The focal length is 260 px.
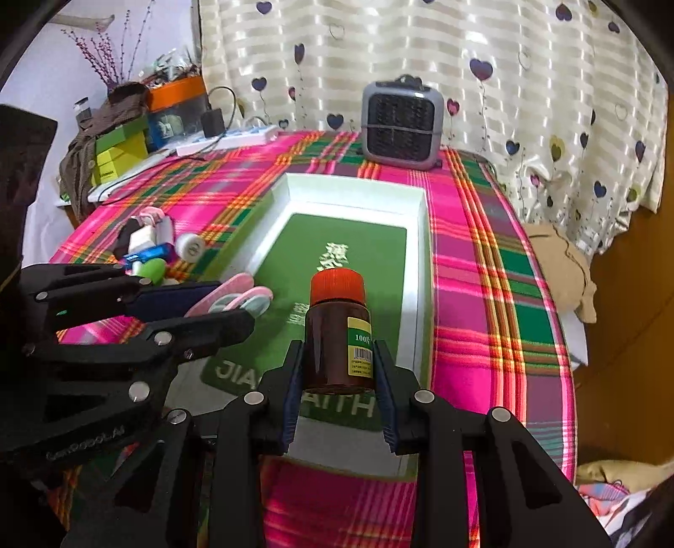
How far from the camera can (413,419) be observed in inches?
2.78

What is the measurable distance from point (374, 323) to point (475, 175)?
342mm

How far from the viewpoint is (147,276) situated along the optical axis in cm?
17.2

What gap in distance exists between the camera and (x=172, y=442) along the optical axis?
2.02 inches

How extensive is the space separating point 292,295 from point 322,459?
11.6 cm

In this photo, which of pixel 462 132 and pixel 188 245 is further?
pixel 462 132

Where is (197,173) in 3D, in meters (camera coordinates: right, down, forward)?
(-0.246, -0.196, 0.386)

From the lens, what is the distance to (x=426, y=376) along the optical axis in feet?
0.394

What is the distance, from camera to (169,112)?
1.854ft

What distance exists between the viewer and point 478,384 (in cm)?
13.7

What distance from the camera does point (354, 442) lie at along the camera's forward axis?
0.120 metres

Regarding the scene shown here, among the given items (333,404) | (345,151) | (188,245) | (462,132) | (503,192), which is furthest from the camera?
(462,132)

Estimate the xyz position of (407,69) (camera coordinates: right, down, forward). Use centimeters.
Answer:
(17.4, -51.1, 44.6)

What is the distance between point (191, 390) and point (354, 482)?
0.370ft

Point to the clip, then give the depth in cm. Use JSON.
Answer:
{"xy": [239, 295], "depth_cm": 13.0}

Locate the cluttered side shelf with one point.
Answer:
(126, 139)

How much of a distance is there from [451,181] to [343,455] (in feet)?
1.196

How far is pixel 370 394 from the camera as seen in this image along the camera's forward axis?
0.451ft

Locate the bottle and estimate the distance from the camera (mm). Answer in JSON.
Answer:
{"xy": [339, 332], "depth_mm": 104}

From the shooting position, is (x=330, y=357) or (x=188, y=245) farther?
(x=188, y=245)
